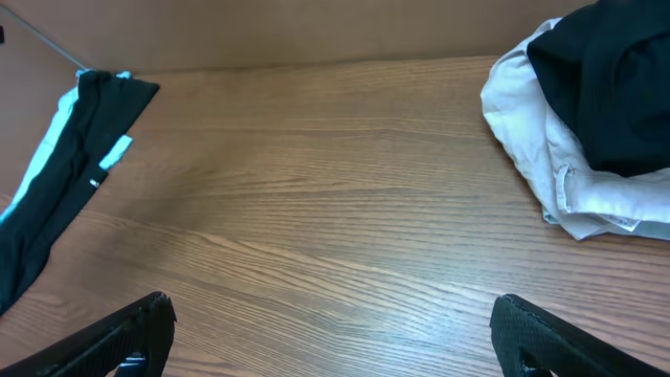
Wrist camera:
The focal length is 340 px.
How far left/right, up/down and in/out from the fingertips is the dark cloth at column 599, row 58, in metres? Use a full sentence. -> To touch the dark cloth at column 599, row 58, the robot must shift its gripper 0.246 m right, 0.051 m up and 0.263 m forward.
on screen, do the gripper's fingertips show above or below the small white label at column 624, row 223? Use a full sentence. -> The gripper's fingertips appear below the small white label at column 624, row 223 in the photo.
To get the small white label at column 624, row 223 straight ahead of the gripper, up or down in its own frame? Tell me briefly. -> It's down.
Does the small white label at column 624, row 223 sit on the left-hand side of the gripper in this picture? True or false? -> false
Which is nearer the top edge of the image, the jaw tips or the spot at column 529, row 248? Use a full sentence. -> The spot at column 529, row 248 is nearer the top of the image than the jaw tips.
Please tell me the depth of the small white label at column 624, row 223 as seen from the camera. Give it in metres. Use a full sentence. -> From where the picture was taken, the small white label at column 624, row 223 is about 0.341 m away.
